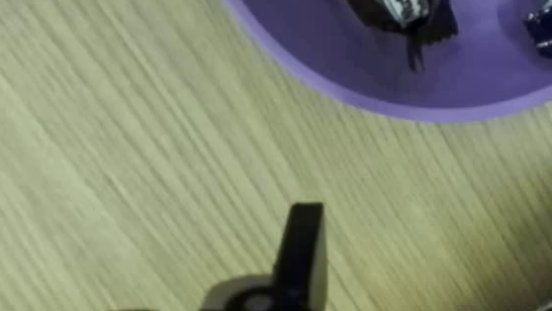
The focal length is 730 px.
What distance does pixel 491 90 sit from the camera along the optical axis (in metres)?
0.183

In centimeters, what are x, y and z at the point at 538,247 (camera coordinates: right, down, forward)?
(8.5, 3.0, 22.7)

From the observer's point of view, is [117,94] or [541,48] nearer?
[541,48]

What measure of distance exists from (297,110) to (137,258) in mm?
71

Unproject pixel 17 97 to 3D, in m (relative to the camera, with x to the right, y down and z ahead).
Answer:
(-0.072, -0.016, 0.219)

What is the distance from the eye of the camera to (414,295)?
0.237 meters

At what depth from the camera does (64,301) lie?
247 mm

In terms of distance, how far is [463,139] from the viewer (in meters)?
0.214

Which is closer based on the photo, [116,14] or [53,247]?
[116,14]

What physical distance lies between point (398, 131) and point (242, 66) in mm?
49

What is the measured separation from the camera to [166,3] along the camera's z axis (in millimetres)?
204

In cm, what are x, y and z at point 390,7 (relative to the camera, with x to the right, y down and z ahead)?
(2.7, -3.5, 16.9)

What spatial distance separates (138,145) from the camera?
0.729 feet

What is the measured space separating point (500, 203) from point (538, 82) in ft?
0.182

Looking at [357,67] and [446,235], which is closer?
[357,67]

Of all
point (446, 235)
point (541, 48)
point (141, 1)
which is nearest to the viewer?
point (541, 48)

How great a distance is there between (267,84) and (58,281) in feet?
0.311

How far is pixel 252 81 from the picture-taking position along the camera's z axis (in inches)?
8.32

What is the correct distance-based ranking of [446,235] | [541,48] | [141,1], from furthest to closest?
[446,235], [141,1], [541,48]

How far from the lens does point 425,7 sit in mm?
169

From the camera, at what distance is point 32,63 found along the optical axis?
214 mm

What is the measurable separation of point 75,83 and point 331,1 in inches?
3.15

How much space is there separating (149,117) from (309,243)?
0.311 ft
